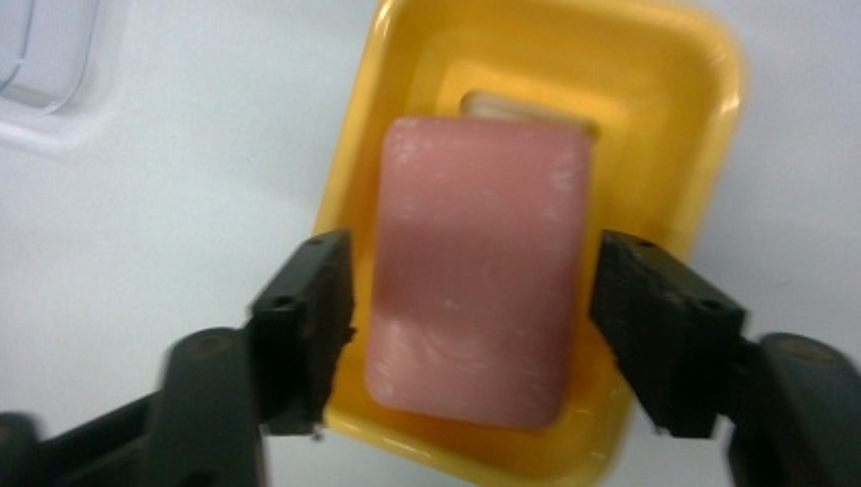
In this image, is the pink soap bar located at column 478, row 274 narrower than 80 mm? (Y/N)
Y
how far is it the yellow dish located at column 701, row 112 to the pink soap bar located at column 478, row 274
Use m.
about 0.070 m
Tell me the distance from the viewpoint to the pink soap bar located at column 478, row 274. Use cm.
about 9.0 cm
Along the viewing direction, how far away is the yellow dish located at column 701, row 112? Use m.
about 0.106 m
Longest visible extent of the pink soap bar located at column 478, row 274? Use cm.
about 6.3 cm
